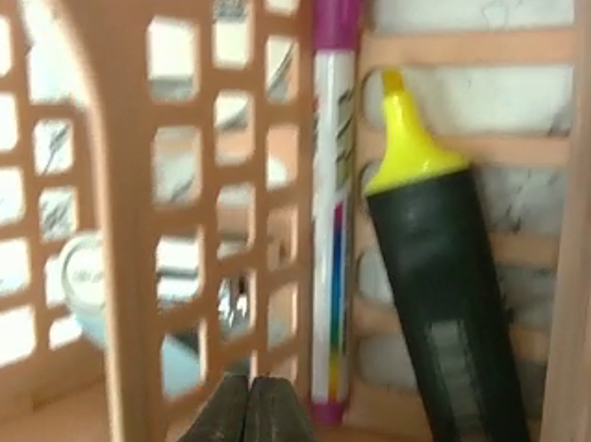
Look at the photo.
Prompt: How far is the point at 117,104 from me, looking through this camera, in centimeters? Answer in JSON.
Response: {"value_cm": 13.1}

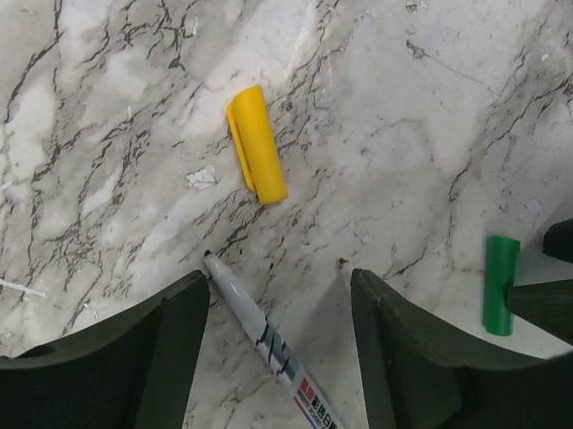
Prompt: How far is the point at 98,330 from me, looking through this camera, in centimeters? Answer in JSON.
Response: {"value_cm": 8.8}

